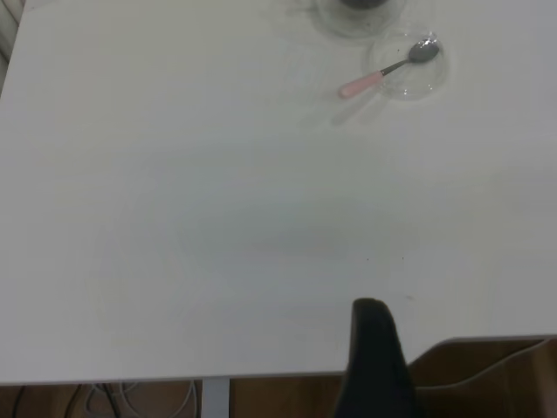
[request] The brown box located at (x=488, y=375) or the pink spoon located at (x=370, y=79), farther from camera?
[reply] brown box
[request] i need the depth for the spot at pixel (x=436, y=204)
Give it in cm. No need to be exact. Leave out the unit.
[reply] 51
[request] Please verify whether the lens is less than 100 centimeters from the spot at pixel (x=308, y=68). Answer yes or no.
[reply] yes
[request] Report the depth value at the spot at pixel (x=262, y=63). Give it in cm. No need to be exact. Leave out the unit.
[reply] 59
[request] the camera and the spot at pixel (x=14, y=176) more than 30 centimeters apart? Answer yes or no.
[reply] yes
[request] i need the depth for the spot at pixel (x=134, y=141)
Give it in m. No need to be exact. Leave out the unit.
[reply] 0.55
